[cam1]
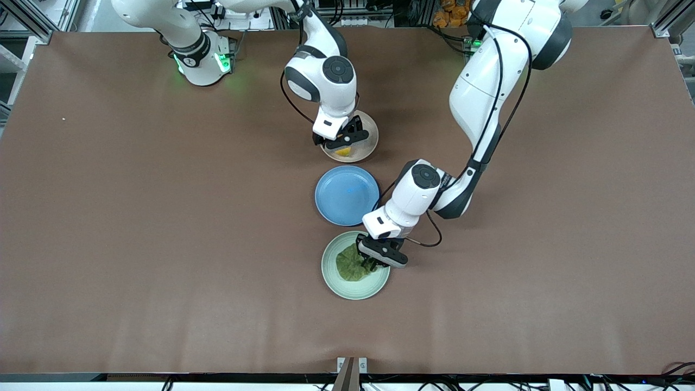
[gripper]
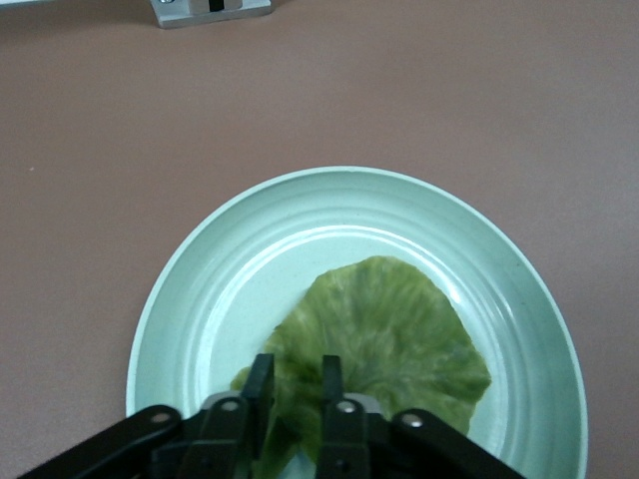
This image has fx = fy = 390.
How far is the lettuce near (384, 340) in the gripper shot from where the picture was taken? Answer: about 189 millimetres
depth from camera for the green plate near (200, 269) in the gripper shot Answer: about 178 millimetres
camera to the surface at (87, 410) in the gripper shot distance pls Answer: about 164 millimetres
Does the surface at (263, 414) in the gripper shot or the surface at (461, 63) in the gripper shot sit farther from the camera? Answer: the surface at (461, 63) in the gripper shot
